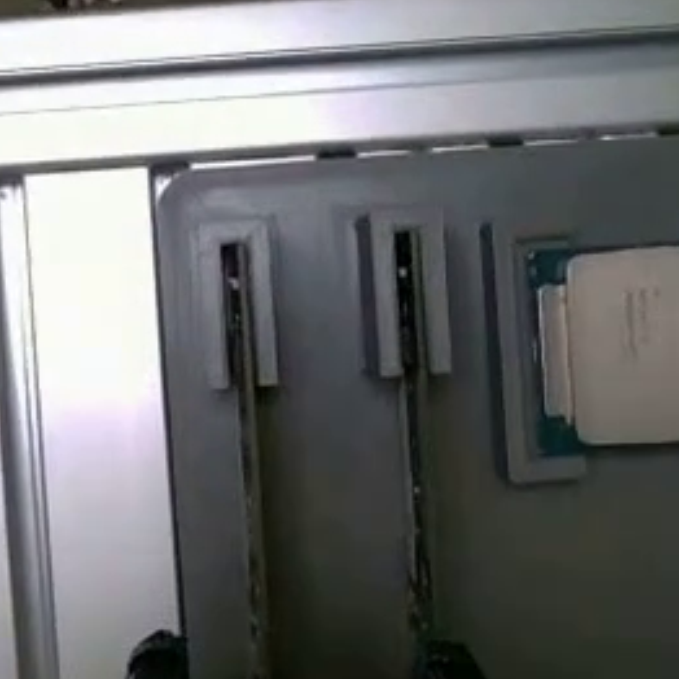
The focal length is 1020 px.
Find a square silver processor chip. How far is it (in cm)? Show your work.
Location: (651, 333)
Edges: (647, 250), (659, 441)
Size in the image = sqrt((659 - 647)^2 + (441 - 250)^2) = 191 px
Real size: about 4.1 cm
Depth = focal length * real size / size in the image = 1020 * 4.1 / 191 = 21.9 cm
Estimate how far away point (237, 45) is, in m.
0.24
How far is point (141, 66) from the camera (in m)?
0.24
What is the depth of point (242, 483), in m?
0.23
